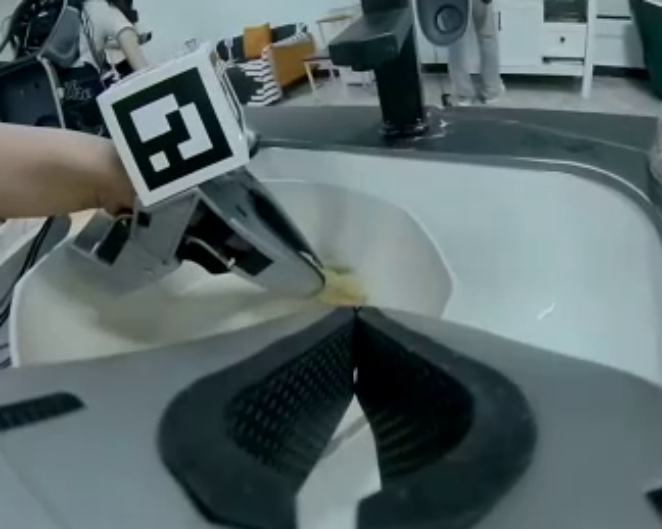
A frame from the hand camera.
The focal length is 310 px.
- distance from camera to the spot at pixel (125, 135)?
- 13.6 centimetres
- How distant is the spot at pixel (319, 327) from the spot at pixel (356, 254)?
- 22.0 centimetres
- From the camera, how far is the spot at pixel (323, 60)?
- 237.5 centimetres
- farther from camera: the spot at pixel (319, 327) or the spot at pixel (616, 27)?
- the spot at pixel (616, 27)
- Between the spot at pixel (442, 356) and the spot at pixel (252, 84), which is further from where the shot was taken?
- the spot at pixel (252, 84)
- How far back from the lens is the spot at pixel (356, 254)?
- 32.0 centimetres
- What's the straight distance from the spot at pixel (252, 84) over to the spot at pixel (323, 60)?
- 80.6 centimetres
